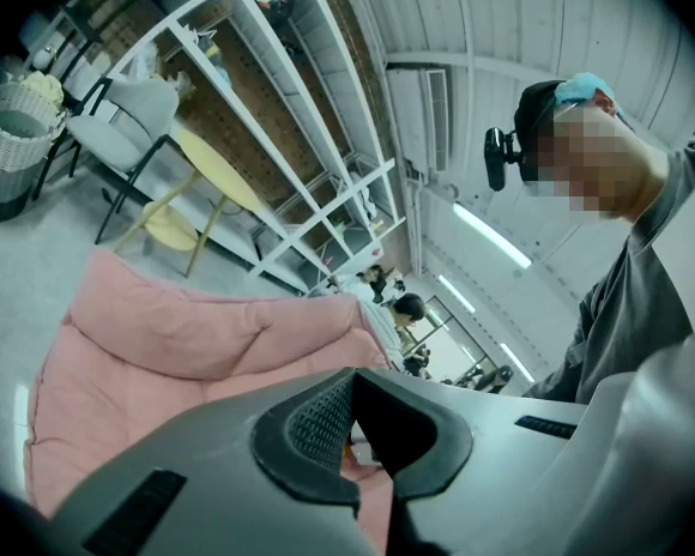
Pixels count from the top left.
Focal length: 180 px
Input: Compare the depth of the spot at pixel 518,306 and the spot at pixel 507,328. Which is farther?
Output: spot at pixel 507,328
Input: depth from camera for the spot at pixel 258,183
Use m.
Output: 1.8
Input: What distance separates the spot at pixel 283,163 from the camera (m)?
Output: 1.3
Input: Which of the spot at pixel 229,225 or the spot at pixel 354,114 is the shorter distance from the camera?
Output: spot at pixel 354,114
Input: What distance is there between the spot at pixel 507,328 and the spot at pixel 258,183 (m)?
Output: 5.1
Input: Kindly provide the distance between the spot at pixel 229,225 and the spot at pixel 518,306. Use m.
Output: 4.6
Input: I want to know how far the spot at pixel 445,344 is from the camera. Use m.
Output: 5.2
